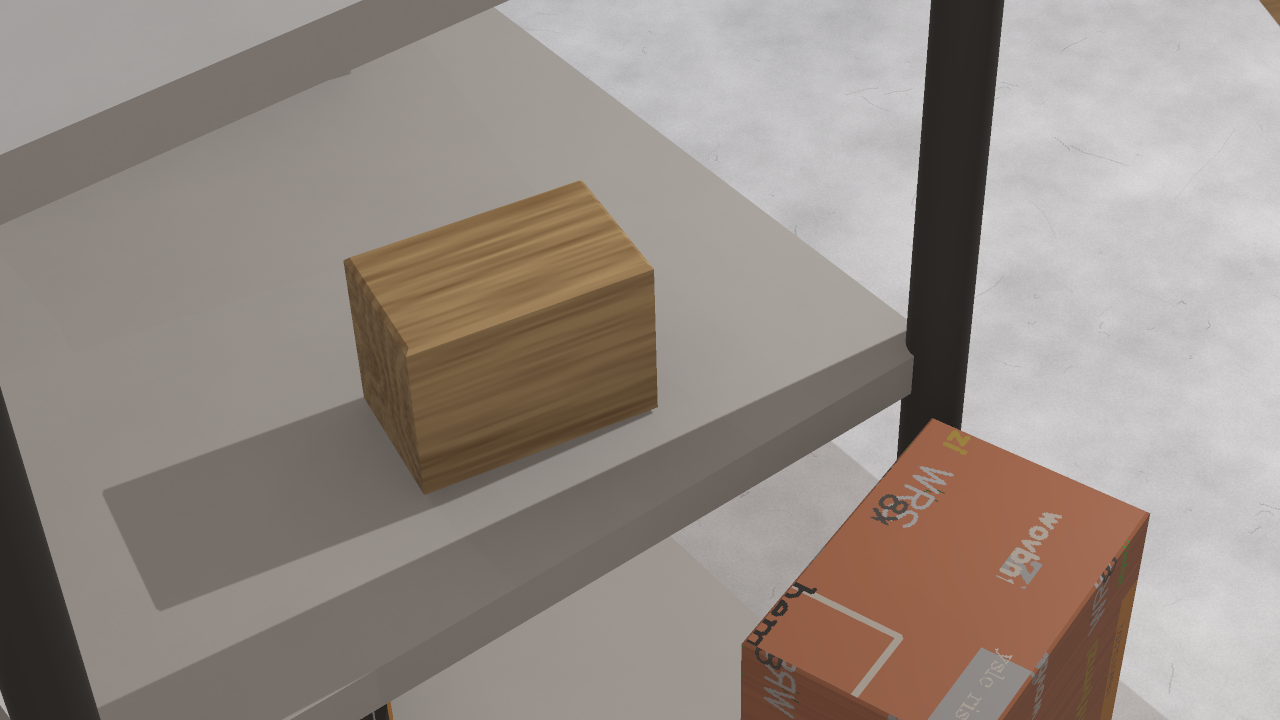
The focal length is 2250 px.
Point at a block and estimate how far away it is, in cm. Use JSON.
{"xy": [504, 334], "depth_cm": 54.6}
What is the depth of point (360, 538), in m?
0.559
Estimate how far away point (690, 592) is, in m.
0.780
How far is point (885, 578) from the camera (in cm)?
56.0
